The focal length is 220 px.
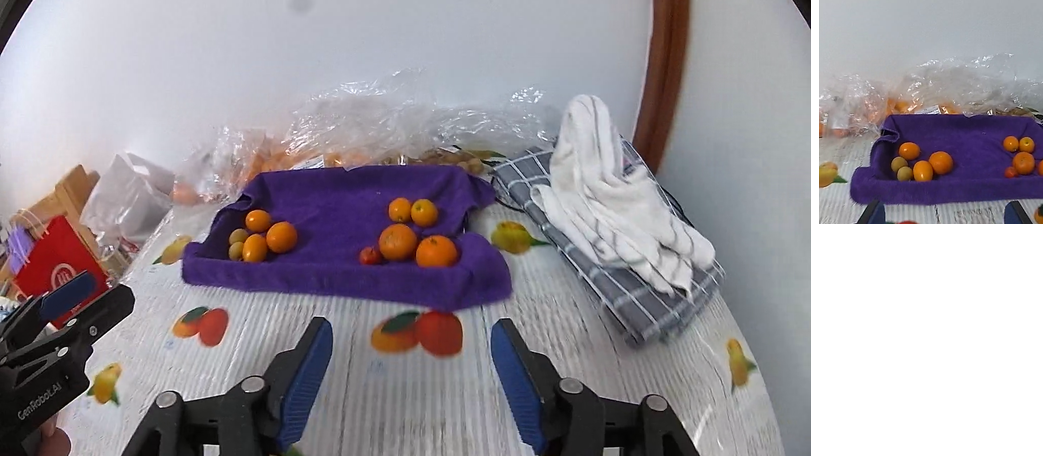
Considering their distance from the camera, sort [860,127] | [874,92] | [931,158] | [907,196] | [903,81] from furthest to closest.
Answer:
[903,81]
[874,92]
[860,127]
[931,158]
[907,196]

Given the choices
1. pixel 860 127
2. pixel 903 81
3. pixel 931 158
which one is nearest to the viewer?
pixel 931 158

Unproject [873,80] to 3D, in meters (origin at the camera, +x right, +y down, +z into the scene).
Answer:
(-0.133, -0.075, 0.501)

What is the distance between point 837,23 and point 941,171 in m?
0.42

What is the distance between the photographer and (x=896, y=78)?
53.3 cm

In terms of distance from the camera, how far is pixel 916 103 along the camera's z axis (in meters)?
0.48

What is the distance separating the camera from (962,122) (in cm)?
46.8

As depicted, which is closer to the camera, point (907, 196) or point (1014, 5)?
point (907, 196)

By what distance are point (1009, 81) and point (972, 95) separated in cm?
9.6

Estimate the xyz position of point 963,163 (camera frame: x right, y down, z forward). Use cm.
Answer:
(5.6, 8.9, 37.7)

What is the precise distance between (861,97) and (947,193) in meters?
0.28

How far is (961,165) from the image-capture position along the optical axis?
37.0 cm

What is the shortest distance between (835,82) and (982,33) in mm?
365

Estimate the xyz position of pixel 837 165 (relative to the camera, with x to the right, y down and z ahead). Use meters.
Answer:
(-0.173, 0.092, 0.370)

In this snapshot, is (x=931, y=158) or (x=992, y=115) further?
(x=992, y=115)

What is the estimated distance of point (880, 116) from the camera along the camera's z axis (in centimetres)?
45.2

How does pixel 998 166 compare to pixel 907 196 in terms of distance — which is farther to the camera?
pixel 998 166

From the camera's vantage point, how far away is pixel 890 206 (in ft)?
0.96

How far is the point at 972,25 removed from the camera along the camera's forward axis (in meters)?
0.50

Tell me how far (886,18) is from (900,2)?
0.05 m

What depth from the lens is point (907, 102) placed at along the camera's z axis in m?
0.49

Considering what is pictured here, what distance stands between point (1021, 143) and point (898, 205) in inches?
10.04

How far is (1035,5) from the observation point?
480 mm
